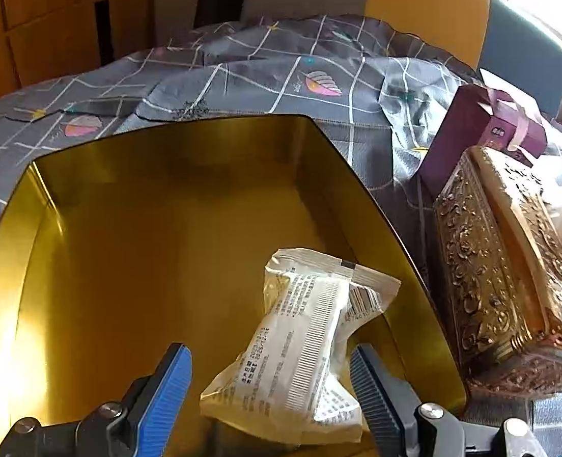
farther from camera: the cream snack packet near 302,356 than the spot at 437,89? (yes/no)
no
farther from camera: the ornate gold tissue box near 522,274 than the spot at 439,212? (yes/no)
no
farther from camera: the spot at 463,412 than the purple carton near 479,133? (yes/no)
no
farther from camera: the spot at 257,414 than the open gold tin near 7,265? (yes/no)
no
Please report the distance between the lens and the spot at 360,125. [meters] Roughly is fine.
around 0.36 m
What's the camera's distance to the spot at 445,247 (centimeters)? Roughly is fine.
around 21 cm
